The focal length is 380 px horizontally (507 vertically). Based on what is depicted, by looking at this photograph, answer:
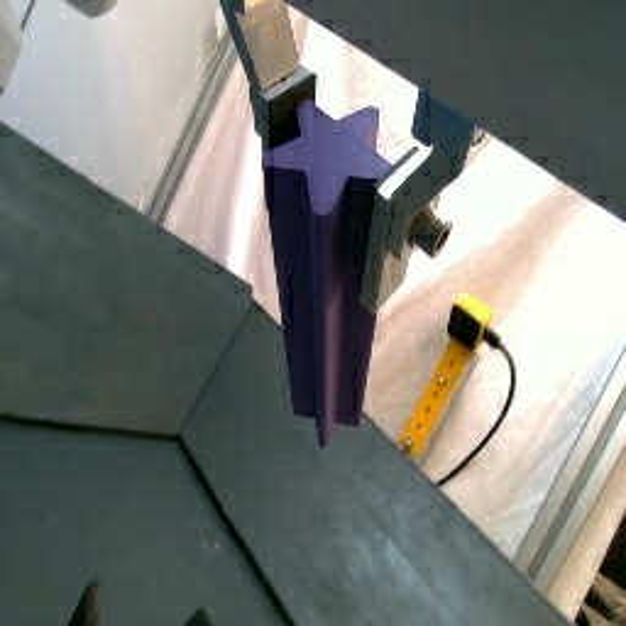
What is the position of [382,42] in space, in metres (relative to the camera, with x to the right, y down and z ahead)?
(0.016, -0.042, 0.079)

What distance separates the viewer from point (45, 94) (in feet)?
2.60

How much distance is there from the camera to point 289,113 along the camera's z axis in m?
0.14

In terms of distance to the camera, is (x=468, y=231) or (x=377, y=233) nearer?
(x=377, y=233)

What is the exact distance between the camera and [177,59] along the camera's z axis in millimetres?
975

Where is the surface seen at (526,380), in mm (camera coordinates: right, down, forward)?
(299, 65, 514)

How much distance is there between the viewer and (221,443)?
1.575ft

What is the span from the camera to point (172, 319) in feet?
1.65

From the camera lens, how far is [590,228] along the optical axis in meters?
0.52

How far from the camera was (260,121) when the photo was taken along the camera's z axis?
0.13 m

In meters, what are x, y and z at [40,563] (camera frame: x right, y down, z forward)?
(-0.185, 0.130, 0.264)

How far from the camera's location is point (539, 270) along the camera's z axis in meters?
0.54

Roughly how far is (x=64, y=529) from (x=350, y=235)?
304mm

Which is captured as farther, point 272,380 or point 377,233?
point 272,380

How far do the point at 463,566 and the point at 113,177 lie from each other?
3.162 feet

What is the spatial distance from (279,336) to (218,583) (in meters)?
0.29

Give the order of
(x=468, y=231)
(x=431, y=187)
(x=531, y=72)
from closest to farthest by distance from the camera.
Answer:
(x=531, y=72), (x=431, y=187), (x=468, y=231)

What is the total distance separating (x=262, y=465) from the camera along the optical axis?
46.3 centimetres

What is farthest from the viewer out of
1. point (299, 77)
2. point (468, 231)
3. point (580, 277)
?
point (468, 231)

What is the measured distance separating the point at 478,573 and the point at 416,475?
9.8cm

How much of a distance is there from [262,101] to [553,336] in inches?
20.58

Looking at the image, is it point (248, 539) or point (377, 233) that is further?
point (248, 539)

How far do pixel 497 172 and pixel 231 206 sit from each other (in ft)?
1.96
